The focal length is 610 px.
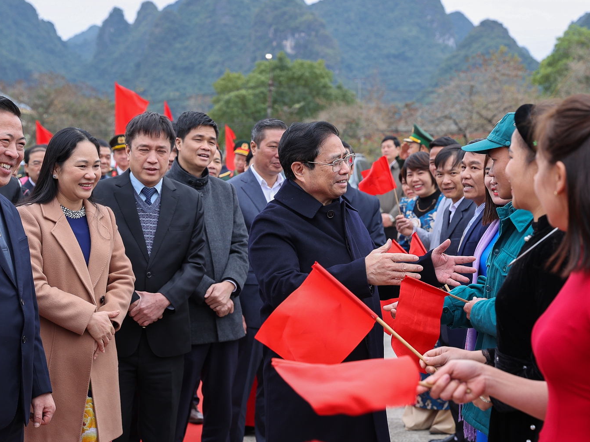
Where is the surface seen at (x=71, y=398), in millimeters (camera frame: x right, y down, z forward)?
(-993, 793, 2805)

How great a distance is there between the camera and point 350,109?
32.8m

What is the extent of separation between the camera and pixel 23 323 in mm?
2434

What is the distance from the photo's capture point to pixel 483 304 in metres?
2.28

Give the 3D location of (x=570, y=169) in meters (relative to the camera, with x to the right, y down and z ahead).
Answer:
(0.64, -0.12, 1.36)

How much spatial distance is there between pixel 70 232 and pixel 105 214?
268mm

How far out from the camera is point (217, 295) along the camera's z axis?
3609mm

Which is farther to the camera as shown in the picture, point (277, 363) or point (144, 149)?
point (144, 149)

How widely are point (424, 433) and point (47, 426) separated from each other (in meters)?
2.92

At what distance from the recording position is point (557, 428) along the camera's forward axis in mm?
1404

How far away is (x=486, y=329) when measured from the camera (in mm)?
2245

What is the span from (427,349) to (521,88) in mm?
26463

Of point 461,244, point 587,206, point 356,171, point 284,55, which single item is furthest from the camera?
point 284,55

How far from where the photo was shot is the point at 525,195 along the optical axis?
6.32 ft

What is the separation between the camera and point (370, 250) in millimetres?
2773

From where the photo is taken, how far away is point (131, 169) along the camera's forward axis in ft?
11.6

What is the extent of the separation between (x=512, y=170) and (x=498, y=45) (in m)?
77.4

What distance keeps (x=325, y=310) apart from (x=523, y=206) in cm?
76

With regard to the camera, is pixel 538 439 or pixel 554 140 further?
pixel 538 439

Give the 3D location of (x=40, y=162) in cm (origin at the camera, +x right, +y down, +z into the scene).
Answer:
(-233, -54, 577)

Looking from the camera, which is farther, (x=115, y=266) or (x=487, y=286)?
(x=115, y=266)

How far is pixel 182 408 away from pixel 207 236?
40.6 inches

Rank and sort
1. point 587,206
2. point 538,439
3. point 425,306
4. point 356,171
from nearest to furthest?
point 587,206 → point 538,439 → point 425,306 → point 356,171
